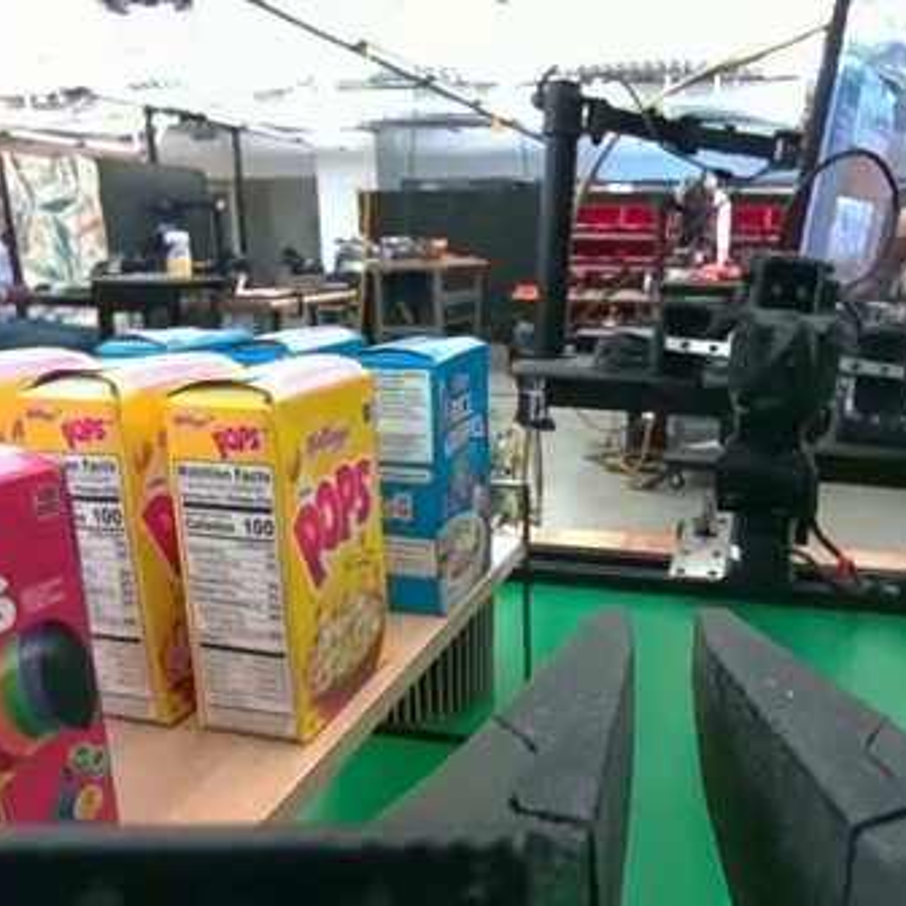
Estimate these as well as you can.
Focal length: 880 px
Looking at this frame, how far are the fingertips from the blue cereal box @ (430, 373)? 277 millimetres
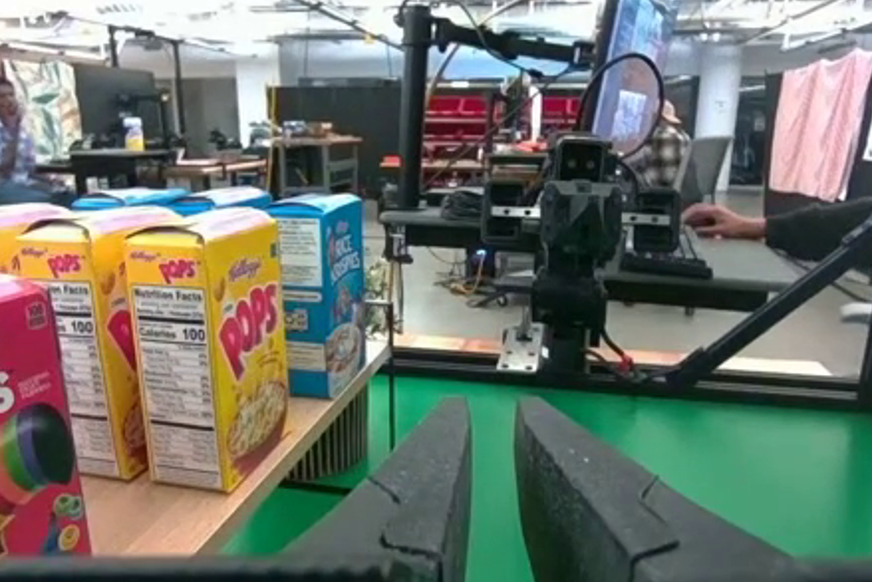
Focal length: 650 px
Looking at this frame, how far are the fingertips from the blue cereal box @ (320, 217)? 275 millimetres
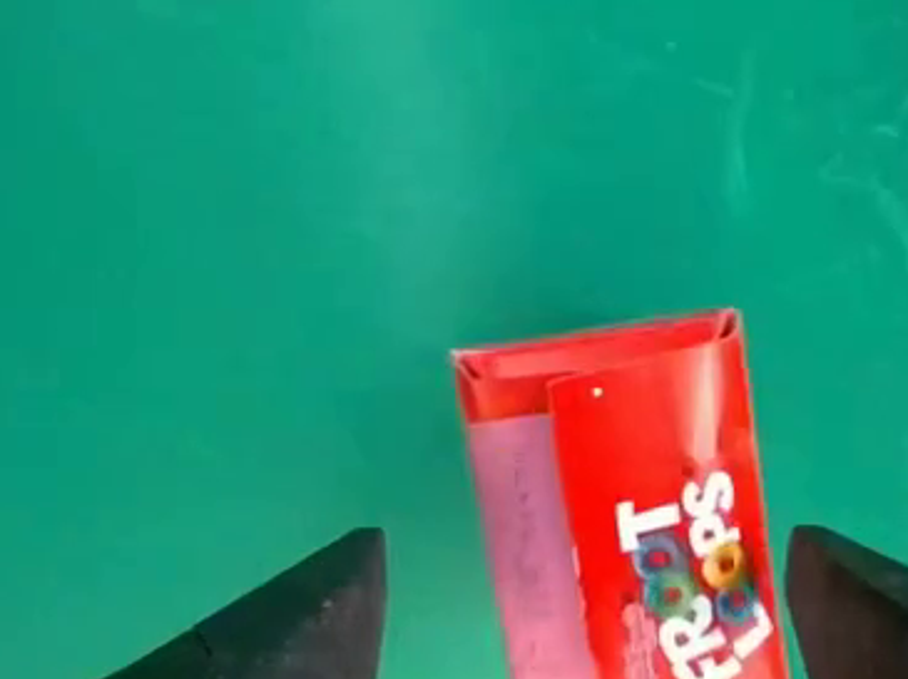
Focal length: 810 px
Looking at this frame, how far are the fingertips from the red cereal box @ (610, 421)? 21 millimetres
